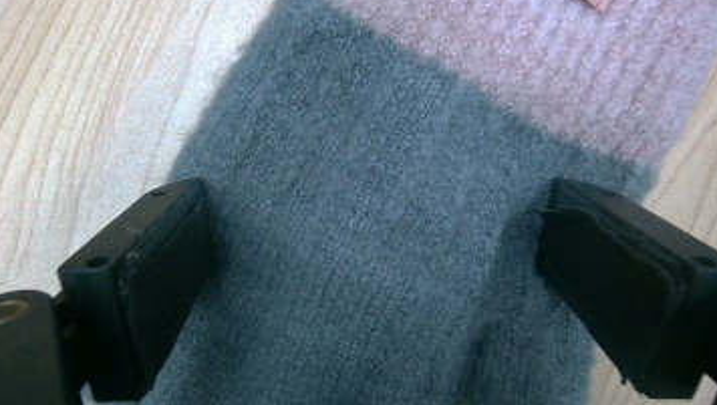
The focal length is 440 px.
1. Give the depth of pixel x=359, y=53 relative to the camera.
106 millimeters
2. Give the depth of the folded grey-and-pink knit glove located at x=403, y=234 relative to the camera.
101 millimeters
3. Give the depth of pixel x=19, y=111 relative to the camera.
111 millimeters
4. Give the depth of pixel x=528, y=33 relative to the camera.
108 millimeters
5. Give the depth of pixel x=599, y=293 relative to the camera.
82 millimeters
6. Give the depth of pixel x=246, y=393 relative to the camera.
97 millimeters
